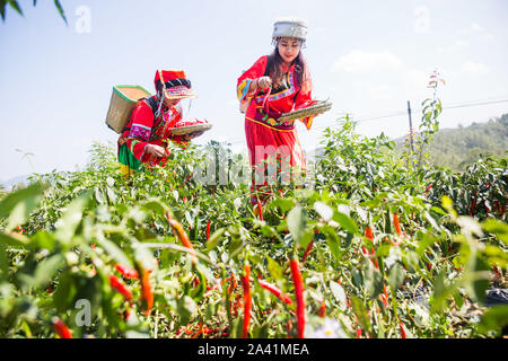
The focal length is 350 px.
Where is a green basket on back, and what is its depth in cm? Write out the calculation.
Location: (123, 105)
Edge pixels: (111, 128), (136, 86)
Apparent size = sqrt((136 - 111)^2 + (128 - 86)^2) = 49 px
True size ≈ 44.8 cm
Distance = focal length * true size / apparent size = 350 * 44.8 / 49 = 320.0 cm
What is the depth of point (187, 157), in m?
2.010
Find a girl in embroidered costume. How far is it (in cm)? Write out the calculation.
Location: (276, 100)
Edge pixels: (262, 200), (289, 19)
Apparent size = sqrt((289 - 262)^2 + (200 - 19)^2) = 183 px
True size ≈ 150.4 cm
Distance = focal length * true size / apparent size = 350 * 150.4 / 183 = 287.7 cm
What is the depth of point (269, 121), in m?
2.868
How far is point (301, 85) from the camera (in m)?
2.946
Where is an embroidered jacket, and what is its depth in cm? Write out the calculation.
Location: (276, 96)
Edge pixels: (237, 81), (311, 117)
Apparent size = sqrt((311 - 237)^2 + (117 - 81)^2) = 82 px
True size ≈ 68.3 cm
Distance = focal length * true size / apparent size = 350 * 68.3 / 82 = 291.5 cm
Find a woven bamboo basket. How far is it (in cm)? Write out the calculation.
Location: (307, 112)
Edge pixels: (279, 120), (331, 104)
Apparent size = sqrt((331 - 279)^2 + (120 - 104)^2) = 54 px
True size ≈ 37.2 cm
Distance = focal length * true size / apparent size = 350 * 37.2 / 54 = 241.1 cm
